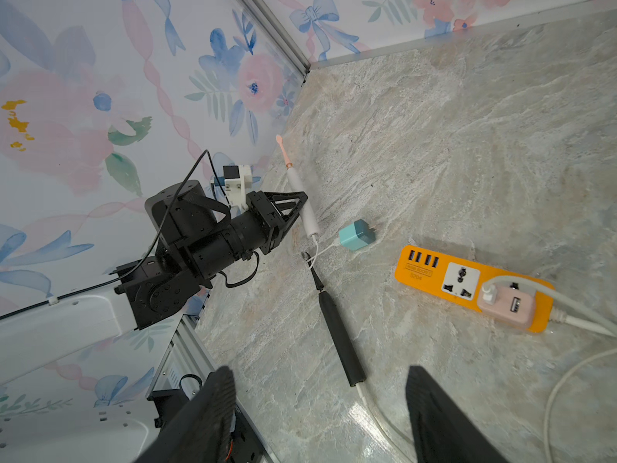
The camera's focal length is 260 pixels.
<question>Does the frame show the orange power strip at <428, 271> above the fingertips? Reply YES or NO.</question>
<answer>YES.</answer>
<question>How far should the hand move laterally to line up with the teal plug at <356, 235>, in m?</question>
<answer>0.046 meters to the right.</answer>
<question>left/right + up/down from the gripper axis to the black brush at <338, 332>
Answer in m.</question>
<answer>0.019 meters to the right / 0.207 meters down.</answer>
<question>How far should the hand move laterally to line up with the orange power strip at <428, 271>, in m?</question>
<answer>0.128 meters to the right.</answer>
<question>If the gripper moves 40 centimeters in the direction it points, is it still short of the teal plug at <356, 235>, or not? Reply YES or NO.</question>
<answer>NO.</answer>
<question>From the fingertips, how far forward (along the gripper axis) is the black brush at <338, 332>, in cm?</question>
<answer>About 22.0 centimeters.</answer>
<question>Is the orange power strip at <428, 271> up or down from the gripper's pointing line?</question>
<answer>Down.</answer>
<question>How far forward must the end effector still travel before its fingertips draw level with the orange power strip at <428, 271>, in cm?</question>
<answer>About 20.7 centimeters.</answer>
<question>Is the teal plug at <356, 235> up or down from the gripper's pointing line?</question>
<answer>Down.</answer>
